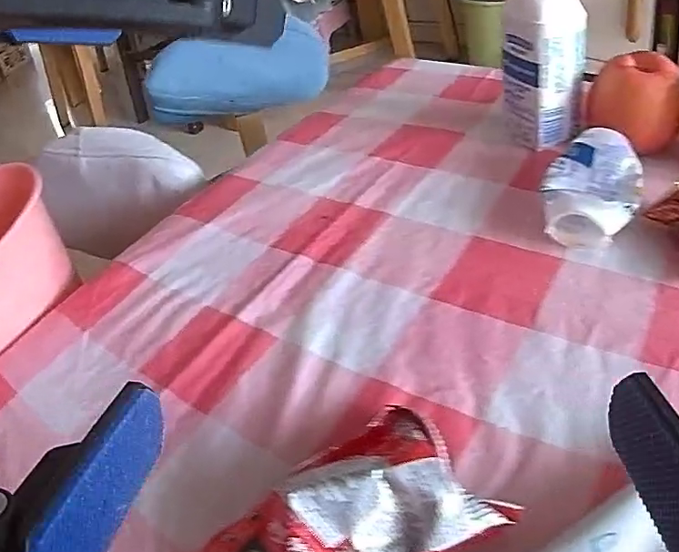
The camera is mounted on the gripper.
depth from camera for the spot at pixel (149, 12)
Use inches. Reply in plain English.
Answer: The spot at pixel (149, 12) appears at a camera distance of 3.9 inches.
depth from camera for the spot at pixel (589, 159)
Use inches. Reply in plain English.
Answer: The spot at pixel (589, 159) appears at a camera distance of 12.5 inches.
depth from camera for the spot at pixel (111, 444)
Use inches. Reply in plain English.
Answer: The spot at pixel (111, 444) appears at a camera distance of 3.8 inches.
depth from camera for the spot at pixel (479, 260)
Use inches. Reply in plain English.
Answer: The spot at pixel (479, 260) appears at a camera distance of 12.1 inches.
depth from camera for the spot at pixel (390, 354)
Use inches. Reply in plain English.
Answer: The spot at pixel (390, 354) appears at a camera distance of 10.5 inches.
